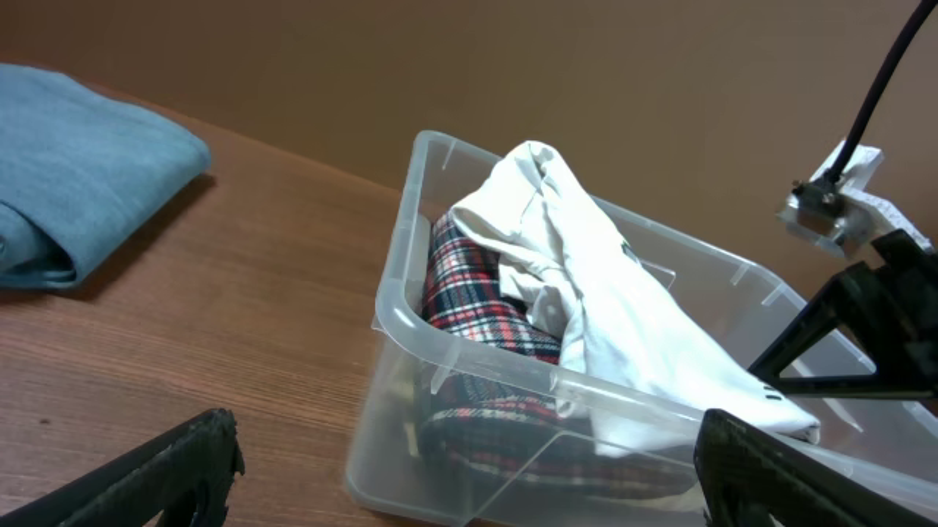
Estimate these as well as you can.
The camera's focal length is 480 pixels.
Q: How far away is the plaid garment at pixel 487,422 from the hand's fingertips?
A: 0.118 m
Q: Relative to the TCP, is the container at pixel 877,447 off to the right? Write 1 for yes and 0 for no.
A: 1
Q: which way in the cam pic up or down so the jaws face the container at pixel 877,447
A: Down
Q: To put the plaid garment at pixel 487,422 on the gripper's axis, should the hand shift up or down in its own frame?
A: Down
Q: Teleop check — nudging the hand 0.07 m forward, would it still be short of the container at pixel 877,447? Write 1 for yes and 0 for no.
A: 1
